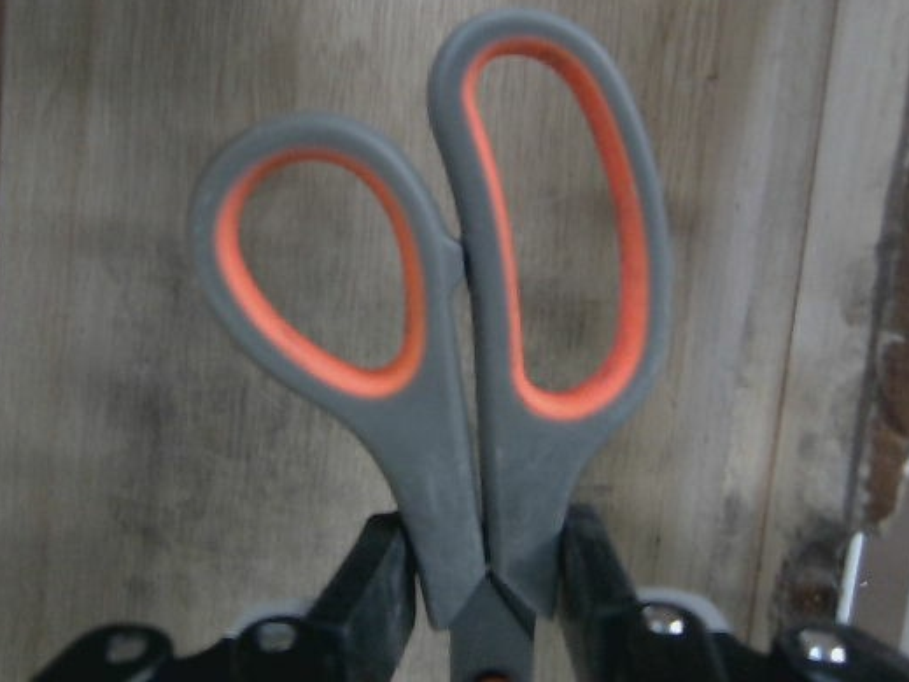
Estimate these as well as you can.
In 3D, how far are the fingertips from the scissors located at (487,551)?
0.022 m.
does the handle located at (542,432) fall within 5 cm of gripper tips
Yes
